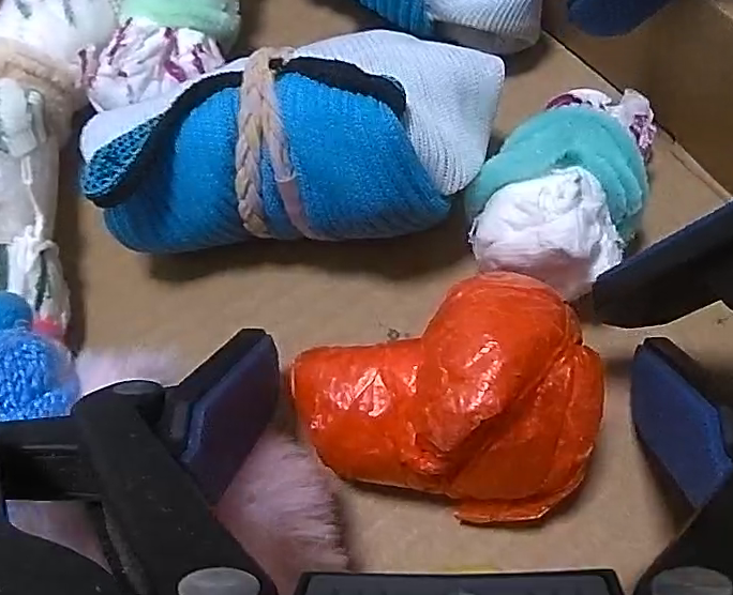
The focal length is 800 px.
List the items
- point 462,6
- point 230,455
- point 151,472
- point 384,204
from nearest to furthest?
point 151,472, point 230,455, point 384,204, point 462,6

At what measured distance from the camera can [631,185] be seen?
15.3 centimetres

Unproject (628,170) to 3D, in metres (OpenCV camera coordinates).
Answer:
(0.052, -0.025, 0.153)

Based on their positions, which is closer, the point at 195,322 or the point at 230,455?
the point at 230,455

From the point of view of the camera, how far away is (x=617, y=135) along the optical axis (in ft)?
0.506

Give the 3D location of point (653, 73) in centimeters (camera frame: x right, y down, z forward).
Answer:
(6.9, -5.3, 17.9)

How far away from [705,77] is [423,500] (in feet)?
0.362

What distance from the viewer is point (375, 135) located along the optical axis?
0.145 m

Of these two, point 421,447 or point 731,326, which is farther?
point 731,326

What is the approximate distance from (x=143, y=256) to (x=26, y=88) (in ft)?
0.167

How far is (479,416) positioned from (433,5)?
0.362 feet

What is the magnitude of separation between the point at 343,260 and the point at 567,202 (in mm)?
61

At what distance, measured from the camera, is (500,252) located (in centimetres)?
15.0

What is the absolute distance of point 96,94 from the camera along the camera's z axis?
0.187 m

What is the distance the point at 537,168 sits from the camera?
0.150 meters

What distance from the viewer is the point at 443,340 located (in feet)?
0.418

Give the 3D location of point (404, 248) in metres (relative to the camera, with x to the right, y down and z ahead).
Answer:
(0.009, -0.011, 0.185)

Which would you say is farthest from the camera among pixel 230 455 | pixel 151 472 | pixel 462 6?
pixel 462 6

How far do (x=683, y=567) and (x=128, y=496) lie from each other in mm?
57

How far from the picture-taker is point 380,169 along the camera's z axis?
148 millimetres

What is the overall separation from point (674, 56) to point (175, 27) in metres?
0.122

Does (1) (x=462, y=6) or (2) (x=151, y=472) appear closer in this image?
(2) (x=151, y=472)

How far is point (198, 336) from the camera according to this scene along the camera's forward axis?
183 mm
